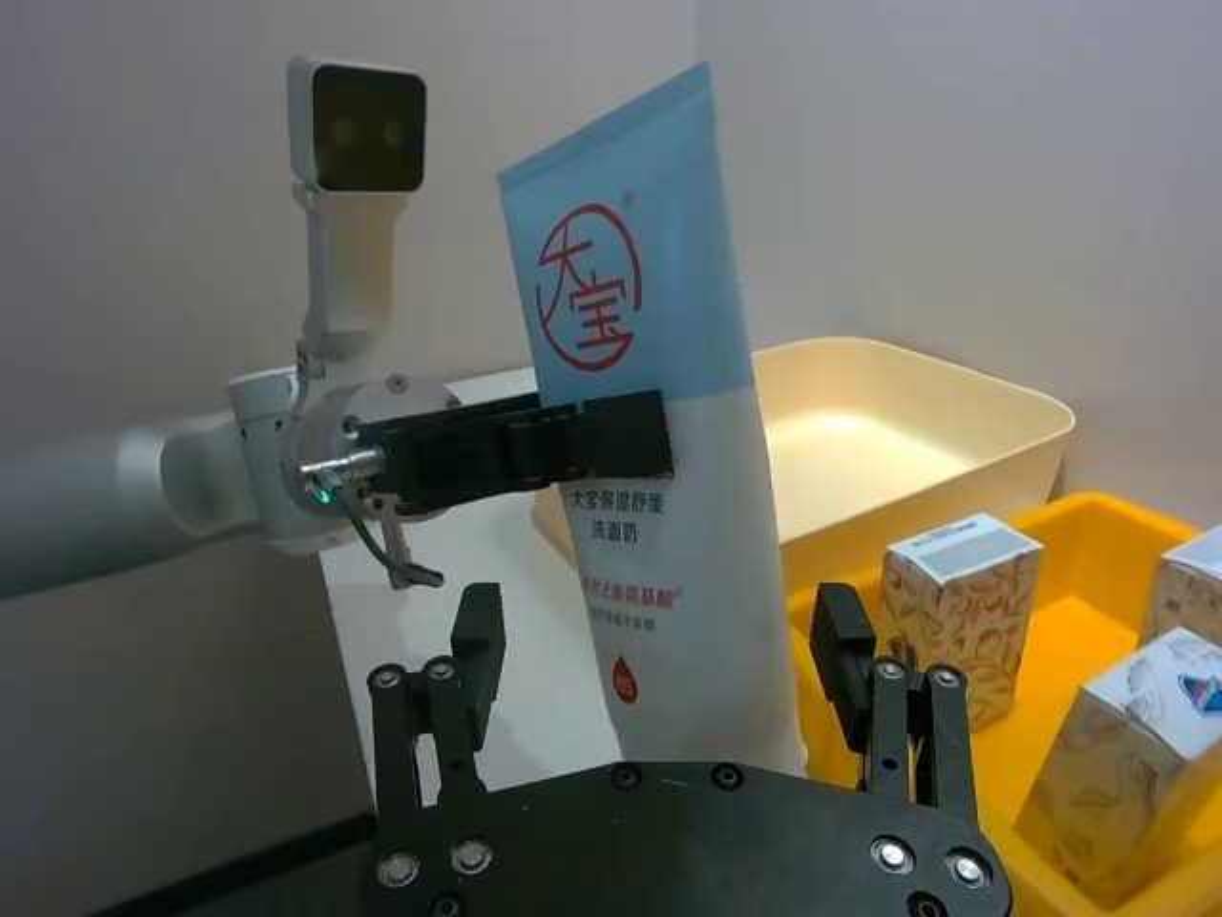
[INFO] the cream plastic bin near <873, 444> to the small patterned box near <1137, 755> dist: 0.437 metres
